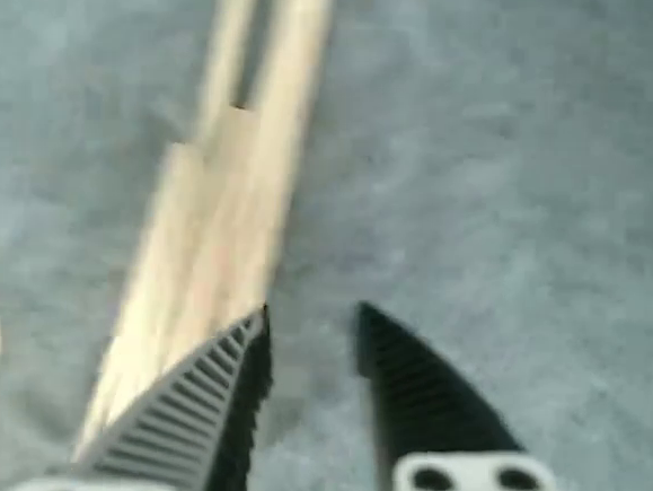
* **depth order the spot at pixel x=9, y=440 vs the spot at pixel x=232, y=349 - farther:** The spot at pixel x=9, y=440
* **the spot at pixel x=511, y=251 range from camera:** 16.2 centimeters
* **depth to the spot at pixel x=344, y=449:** 16.7 centimeters
